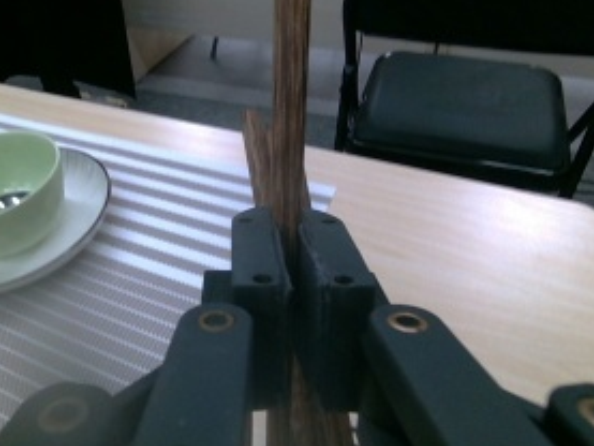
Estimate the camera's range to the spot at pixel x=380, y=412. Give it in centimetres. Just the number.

7.4

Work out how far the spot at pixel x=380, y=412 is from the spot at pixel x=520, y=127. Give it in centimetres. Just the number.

94.4

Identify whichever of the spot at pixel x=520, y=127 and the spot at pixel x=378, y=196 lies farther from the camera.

spot at pixel x=520, y=127

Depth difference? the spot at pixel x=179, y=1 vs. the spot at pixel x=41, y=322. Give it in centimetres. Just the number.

129.5

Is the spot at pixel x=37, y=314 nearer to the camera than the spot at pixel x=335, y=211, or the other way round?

spot at pixel x=37, y=314

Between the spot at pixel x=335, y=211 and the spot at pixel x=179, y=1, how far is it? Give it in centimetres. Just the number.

151.5

